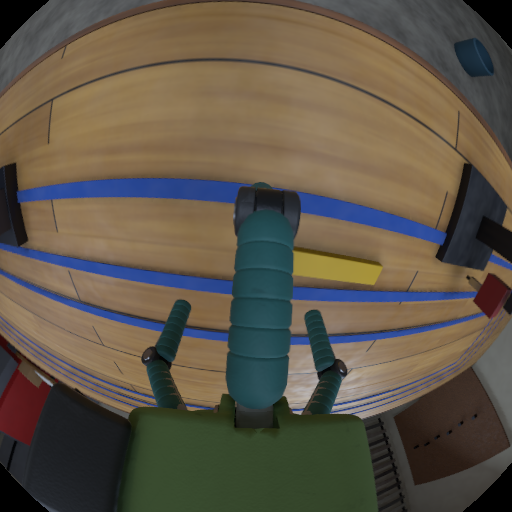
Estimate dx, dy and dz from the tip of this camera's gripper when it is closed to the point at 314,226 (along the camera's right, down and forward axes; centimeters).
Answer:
(8.7, -5.9, 14.5)

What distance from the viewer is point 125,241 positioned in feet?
0.904

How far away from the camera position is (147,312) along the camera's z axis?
13.78 inches

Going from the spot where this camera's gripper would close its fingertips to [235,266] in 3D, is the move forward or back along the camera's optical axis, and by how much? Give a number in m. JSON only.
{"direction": "back", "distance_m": 0.086}

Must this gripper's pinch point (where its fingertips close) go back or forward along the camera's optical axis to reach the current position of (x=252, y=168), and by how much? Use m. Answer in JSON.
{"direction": "forward", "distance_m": 0.105}

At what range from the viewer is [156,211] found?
0.840 ft

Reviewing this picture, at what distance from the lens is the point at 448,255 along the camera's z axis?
11.00 inches

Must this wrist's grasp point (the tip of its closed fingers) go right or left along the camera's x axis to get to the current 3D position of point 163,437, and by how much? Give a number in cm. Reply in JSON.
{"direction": "left", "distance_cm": 1.6}

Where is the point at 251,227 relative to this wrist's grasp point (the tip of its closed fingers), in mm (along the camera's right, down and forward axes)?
(2, -23, -87)

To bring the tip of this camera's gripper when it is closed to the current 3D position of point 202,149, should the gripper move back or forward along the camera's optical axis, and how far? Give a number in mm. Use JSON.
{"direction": "forward", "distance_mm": 90}

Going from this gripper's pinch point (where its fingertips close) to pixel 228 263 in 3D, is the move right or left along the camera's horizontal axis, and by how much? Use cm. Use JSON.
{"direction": "left", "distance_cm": 3.9}

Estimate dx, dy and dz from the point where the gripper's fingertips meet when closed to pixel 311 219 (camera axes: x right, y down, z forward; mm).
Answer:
(82, -68, 140)

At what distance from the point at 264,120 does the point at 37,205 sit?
0.477m

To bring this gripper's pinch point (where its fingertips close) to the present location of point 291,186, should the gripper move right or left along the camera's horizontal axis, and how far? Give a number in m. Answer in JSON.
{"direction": "right", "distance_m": 0.050}

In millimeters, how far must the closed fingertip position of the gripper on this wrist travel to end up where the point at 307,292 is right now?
218

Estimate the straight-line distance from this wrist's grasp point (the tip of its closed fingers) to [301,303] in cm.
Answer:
24.1

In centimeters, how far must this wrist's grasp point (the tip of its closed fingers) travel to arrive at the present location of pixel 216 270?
18.5

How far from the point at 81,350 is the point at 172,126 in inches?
30.45

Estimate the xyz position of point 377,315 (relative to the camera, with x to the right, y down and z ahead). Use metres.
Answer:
(0.275, 0.135, 0.377)
